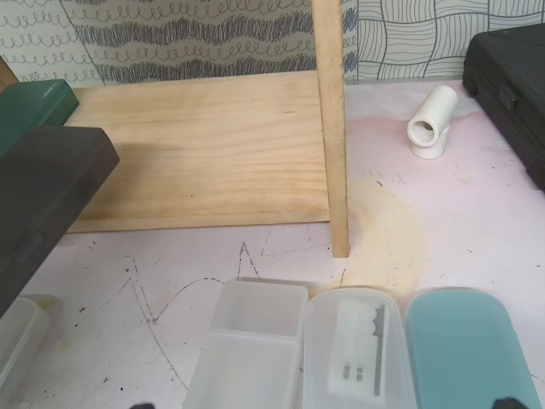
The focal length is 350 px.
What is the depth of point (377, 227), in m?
0.349
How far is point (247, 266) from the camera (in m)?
0.333
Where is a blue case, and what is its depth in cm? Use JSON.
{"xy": [467, 357], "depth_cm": 25.0}
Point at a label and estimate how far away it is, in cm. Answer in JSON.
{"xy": [358, 350], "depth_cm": 25.7}
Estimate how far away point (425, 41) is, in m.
0.500
